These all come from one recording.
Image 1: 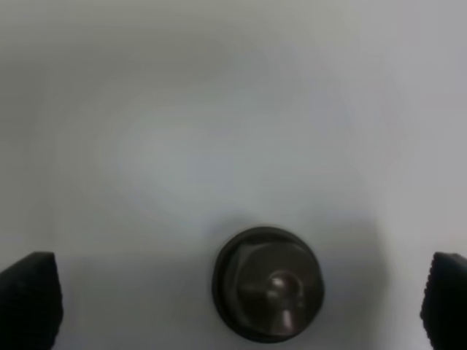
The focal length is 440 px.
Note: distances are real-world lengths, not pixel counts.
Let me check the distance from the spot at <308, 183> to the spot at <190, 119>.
Around 44 mm, point to point.
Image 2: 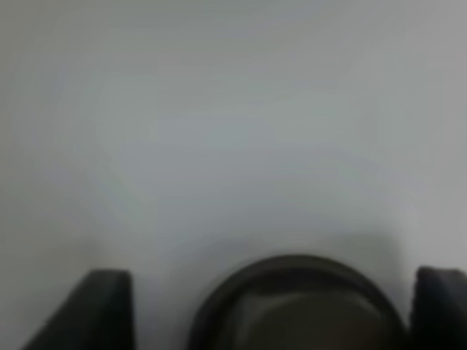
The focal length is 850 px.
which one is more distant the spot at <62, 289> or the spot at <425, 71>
Probably the spot at <425, 71>.
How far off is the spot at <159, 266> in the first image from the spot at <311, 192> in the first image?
Just about 54 mm.
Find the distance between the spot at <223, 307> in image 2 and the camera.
The depth is 125 mm.
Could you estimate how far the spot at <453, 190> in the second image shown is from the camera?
Close to 136 mm.
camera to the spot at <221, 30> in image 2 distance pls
I'd estimate 138 mm.
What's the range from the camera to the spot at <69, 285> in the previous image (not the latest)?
The camera is 132 mm from the spot at <69, 285> in the previous image (not the latest).
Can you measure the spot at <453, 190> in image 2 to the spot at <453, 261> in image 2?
It's about 11 mm.
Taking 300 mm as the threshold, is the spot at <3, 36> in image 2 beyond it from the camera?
no
